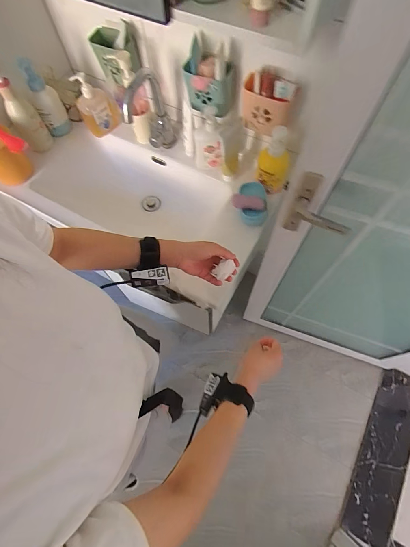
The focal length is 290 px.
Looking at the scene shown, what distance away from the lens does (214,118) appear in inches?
30.21

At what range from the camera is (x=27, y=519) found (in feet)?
0.618

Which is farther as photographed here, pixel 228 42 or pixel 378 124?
pixel 228 42

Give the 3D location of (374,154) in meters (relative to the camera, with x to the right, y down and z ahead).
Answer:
(0.271, -0.191, 0.460)

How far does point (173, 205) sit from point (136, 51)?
0.455m

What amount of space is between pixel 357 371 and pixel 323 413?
0.255 m

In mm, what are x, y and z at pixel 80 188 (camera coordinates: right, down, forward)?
(-435, -297, 1008)

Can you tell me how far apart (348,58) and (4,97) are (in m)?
0.834

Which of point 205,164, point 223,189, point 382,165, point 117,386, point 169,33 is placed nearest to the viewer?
point 117,386

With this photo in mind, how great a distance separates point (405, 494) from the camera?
3.691 ft

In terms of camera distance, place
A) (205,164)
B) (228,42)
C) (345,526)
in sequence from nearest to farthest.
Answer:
(228,42) < (205,164) < (345,526)

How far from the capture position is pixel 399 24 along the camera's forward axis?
45.5cm

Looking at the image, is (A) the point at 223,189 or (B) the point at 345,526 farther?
(B) the point at 345,526

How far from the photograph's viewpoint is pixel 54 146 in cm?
98.5

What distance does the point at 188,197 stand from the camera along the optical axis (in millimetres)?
1014

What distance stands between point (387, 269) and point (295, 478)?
2.975 ft

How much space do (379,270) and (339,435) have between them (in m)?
0.732

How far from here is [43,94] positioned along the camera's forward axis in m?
0.808

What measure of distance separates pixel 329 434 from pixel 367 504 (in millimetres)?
263

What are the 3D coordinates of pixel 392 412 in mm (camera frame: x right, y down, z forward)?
(829, 613, 1270)

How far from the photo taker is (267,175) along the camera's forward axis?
0.752 metres

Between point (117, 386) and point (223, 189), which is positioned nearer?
point (117, 386)

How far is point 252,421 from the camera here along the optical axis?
126.6 cm
